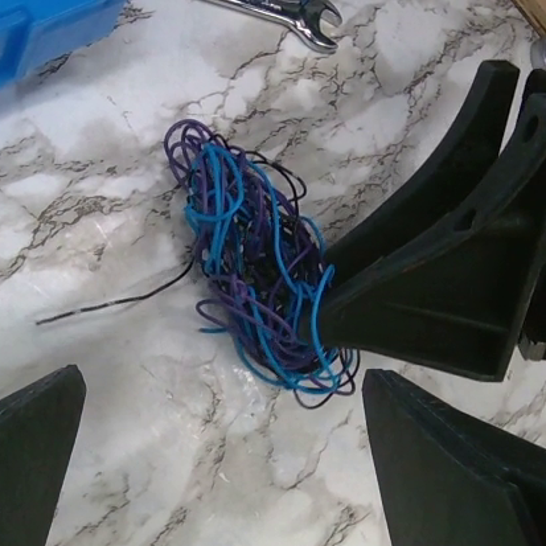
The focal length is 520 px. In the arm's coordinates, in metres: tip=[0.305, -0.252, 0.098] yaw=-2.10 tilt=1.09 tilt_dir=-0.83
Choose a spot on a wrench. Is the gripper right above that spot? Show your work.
Wrench: pixel (292, 15)
Where the gripper would land: (138, 385)
Gap right in the image ≈ 0.074 m
Gap up in the image ≈ 0.193 m
Image right, in the arm's axes = (cos(yaw), sin(yaw)) = (cos(-2.10), sin(-2.10)) = (-0.505, -0.863)
Image up, in the arm's axes = (-sin(yaw), cos(yaw)) = (0.863, -0.505)
Move = gap right × image right + gap up × image up = 0.074 × (-0.505, -0.863) + 0.193 × (0.863, -0.505) = (0.129, -0.161) m
Goal = tip + move = (0.305, -0.252) + (0.129, -0.161) = (0.434, -0.413) m
Length of the move = √(0.129² + (-0.161)²) = 0.206 m
Lined up (within 0.02 m)? 0.206 ≥ 0.02, so no
